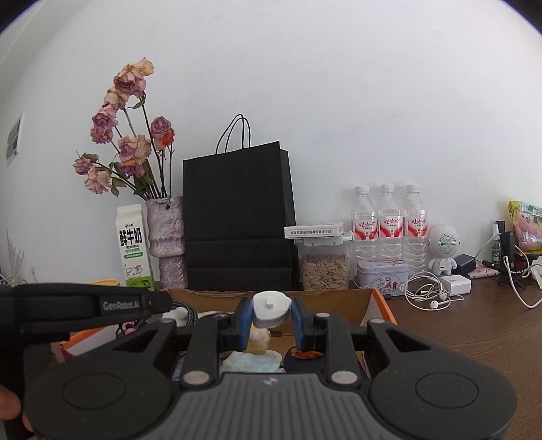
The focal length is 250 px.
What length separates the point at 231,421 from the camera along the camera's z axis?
4.1 cm

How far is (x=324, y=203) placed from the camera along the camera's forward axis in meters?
0.599

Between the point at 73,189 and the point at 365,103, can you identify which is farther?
the point at 73,189

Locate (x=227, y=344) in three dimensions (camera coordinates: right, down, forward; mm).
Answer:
(-17, 38, 90)

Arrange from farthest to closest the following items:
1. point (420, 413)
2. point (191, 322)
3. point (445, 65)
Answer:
point (445, 65), point (191, 322), point (420, 413)

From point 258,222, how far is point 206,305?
21.7 cm

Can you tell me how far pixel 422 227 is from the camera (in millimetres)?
499

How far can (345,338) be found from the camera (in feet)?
0.254

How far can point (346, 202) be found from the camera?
0.585m

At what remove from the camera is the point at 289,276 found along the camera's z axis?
0.522 meters

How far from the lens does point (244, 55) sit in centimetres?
58.3

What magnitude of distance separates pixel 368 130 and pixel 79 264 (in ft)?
3.902

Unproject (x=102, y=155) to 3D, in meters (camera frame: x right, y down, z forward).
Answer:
(-0.644, -0.339, 0.753)

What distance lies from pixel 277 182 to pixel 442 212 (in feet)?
1.385

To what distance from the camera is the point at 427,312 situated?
35.8cm

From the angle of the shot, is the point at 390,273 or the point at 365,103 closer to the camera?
the point at 390,273

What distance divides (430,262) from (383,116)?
1.238 ft

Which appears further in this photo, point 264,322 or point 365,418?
point 264,322

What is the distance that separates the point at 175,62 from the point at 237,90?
28.9 centimetres

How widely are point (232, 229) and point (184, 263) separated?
174 mm

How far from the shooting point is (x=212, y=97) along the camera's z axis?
2.050ft

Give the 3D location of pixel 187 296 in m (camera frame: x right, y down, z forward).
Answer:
(-0.137, 0.084, 0.388)

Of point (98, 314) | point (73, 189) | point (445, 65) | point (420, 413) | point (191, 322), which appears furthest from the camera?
point (73, 189)
